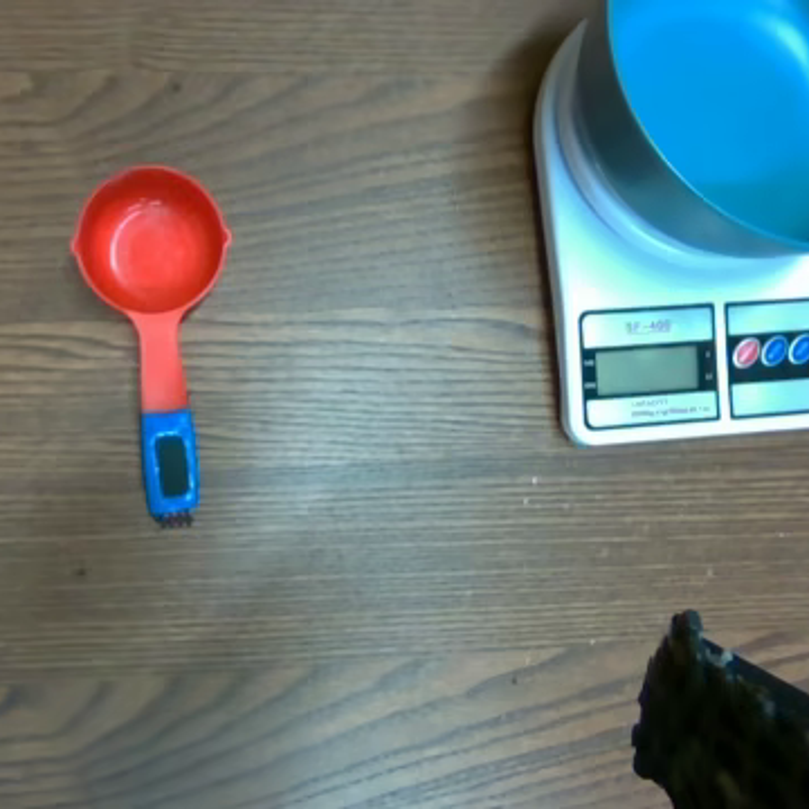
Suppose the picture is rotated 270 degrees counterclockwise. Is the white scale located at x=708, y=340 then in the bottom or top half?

bottom

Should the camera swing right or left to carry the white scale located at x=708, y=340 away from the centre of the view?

left

